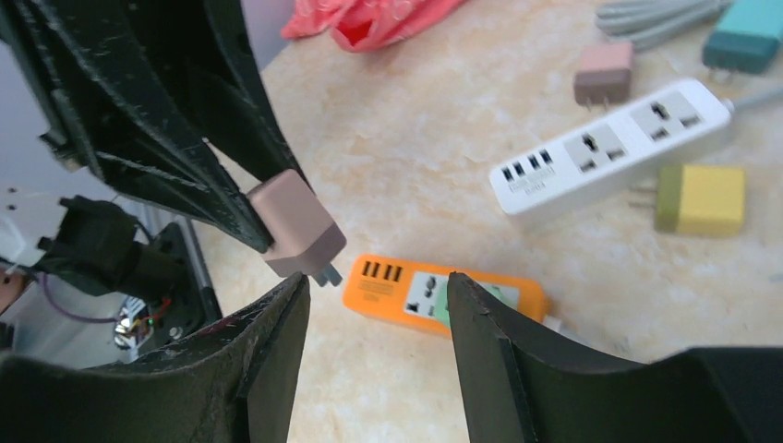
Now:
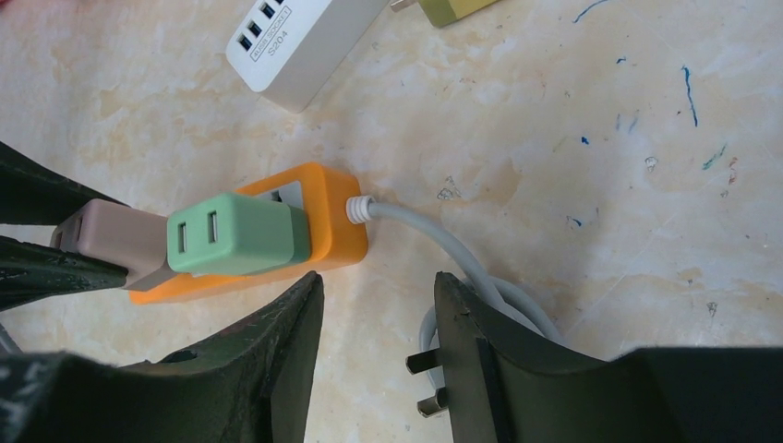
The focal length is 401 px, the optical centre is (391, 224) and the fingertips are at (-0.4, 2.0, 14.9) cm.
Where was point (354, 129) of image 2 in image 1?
[558, 265]
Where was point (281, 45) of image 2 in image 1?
[537, 192]
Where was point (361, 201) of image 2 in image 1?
[556, 324]
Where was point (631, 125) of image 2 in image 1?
out of view
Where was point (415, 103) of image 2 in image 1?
[617, 273]
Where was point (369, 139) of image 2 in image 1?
[569, 279]
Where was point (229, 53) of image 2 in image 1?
[492, 176]
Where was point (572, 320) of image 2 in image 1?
out of view
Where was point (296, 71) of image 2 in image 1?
[538, 211]
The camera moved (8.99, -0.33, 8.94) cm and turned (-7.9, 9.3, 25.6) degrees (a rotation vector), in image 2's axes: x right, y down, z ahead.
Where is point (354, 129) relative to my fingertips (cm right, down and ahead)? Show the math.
Match in image 1: (558, 265)
Lens distortion: small
With the camera's turn undone = (558, 265) rotated by (7.9, -9.3, -25.6) degrees = (478, 152)
Shift in x = 478 − 354 = 124 px
Pixels from centre = 478 − 391 = 87 px
Depth = (focal length × move right − pixels from centre × move ahead) / shift = (401 × 8.99 − 87 × 8.94) / 124 = (3604.99 − 777.78) / 124 = 2827.21 / 124 = 22.8 cm
Right of the camera = (x − centre x) × depth / focal length = (354 − 391) × 22.8 / 401 = -2.1 cm
Down from the camera = (y − centre y) × depth / focal length = (129 − 224) × 22.8 / 401 = -5.4 cm
From the fingertips = (right, down, depth) − fingertips = (-2.1, -5.4, 22.8) − (-0.4, 2.0, 14.9) = (-1.7, -7.4, 7.9) cm
Between the fingers? no
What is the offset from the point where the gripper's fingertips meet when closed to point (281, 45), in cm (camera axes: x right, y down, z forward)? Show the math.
Match in image 1: (537, 192)
Lens distortion: small
With the camera's turn undone = (537, 192) rotated by (7.9, -9.3, -25.6) degrees = (432, 94)
Shift in x = 432 − 281 = 151 px
Pixels from centre = 432 − 391 = 41 px
Depth = (focal length × move right − pixels from centre × move ahead) / shift = (401 × 8.99 − 41 × 8.94) / 151 = (3604.99 − 366.54) / 151 = 3238.45 / 151 = 21.4 cm
Right of the camera = (x − centre x) × depth / focal length = (281 − 391) × 21.4 / 401 = -5.9 cm
Down from the camera = (y − centre y) × depth / focal length = (45 − 224) × 21.4 / 401 = -9.6 cm
From the fingertips = (right, down, depth) − fingertips = (-5.9, -9.6, 21.4) − (-0.4, 2.0, 14.9) = (-5.5, -11.6, 6.5) cm
Between the fingers? no
